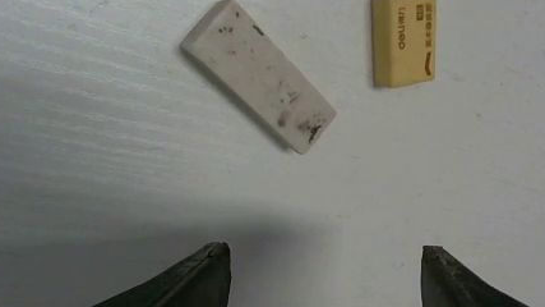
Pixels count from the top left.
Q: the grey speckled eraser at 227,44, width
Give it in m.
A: roughly 0.020 meters
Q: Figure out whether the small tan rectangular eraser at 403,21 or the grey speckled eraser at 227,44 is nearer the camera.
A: the grey speckled eraser
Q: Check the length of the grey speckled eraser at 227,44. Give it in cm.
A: roughly 5.4 centimeters
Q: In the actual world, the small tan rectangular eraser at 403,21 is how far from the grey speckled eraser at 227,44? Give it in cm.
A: roughly 6.6 centimeters
